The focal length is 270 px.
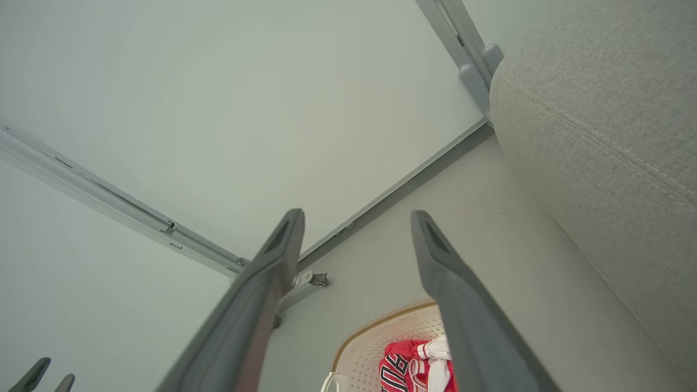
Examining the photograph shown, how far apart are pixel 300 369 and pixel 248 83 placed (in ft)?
2.654

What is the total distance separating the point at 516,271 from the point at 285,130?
0.635 m

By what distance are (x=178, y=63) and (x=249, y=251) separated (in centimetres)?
64.2

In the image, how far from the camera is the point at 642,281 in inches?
8.04

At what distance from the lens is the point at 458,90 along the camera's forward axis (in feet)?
2.267

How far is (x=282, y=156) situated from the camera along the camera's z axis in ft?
2.548

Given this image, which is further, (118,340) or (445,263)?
(118,340)

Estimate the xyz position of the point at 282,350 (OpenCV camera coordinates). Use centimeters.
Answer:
(-21.8, 51.9, 88.9)

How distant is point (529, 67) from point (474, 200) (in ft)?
1.371

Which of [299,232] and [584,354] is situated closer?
[299,232]

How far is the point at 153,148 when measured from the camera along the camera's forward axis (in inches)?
29.06

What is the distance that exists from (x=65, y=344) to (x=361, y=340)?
62.0 cm

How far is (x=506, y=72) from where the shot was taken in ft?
1.191

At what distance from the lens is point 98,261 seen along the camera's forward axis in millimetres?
635

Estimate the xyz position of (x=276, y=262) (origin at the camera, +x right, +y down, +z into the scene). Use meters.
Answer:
(-0.023, 0.021, 0.084)

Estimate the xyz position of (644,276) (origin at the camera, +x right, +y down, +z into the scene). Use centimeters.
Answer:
(23.3, 6.4, 19.9)

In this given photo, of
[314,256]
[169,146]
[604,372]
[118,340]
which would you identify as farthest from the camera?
[314,256]

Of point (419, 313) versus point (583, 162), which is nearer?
point (583, 162)

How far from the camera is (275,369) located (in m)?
0.862

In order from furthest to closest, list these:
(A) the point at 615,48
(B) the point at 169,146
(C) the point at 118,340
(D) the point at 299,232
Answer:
1. (B) the point at 169,146
2. (C) the point at 118,340
3. (A) the point at 615,48
4. (D) the point at 299,232

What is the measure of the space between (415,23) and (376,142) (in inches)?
11.84

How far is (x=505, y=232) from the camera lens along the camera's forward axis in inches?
22.64

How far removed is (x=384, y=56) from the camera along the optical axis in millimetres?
638
